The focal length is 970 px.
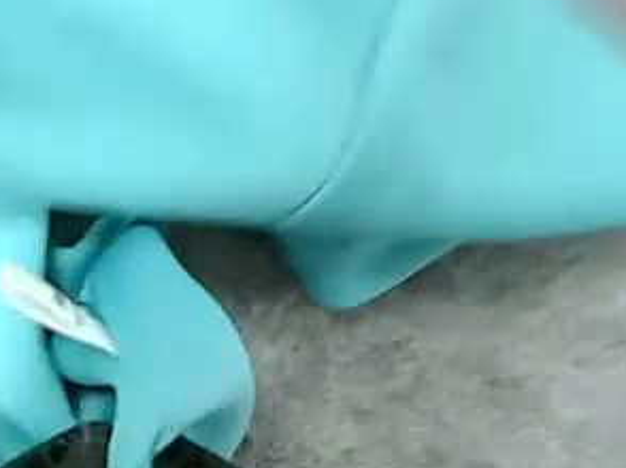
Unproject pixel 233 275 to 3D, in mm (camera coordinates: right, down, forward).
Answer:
(-17, 9, 205)

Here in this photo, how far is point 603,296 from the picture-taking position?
241 mm

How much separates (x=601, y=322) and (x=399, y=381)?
54mm

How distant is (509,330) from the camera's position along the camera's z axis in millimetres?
230

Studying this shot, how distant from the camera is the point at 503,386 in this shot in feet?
0.755

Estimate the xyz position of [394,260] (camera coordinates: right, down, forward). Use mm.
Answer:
(15, 5, 188)

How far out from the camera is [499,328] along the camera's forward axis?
0.751 ft

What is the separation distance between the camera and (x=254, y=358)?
207 mm

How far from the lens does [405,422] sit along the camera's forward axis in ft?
0.725

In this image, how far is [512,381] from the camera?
0.231 m

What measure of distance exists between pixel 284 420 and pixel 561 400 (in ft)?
0.226

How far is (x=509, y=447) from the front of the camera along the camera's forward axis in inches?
9.13

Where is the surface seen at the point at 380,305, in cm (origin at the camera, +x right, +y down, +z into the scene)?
(1.5, 1.6, 21.7)

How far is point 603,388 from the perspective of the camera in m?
0.242
